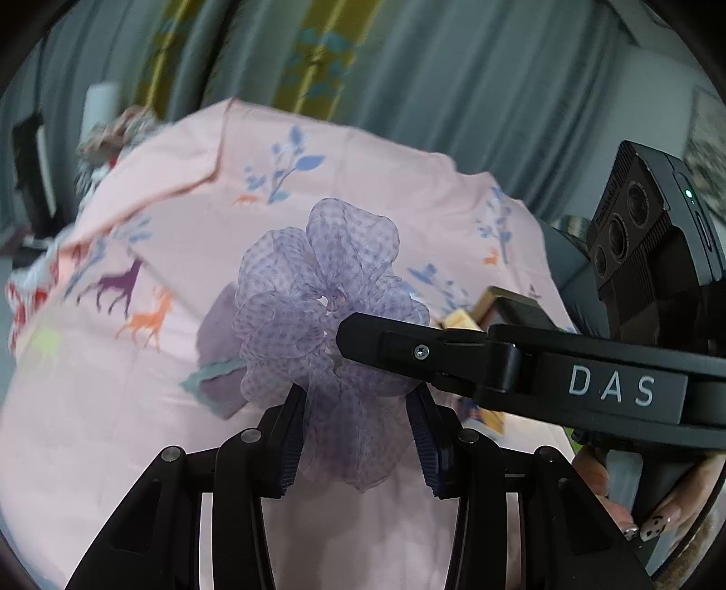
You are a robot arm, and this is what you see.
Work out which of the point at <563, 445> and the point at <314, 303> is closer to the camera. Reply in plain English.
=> The point at <314, 303> sits closer.
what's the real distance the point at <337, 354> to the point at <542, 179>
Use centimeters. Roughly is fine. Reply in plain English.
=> They're about 158 cm apart.
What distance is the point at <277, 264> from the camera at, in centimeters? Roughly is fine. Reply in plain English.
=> 11 cm.
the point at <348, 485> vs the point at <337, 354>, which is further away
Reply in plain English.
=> That would be the point at <348, 485>.
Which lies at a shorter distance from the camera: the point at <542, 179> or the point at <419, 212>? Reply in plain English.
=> The point at <419, 212> is nearer.
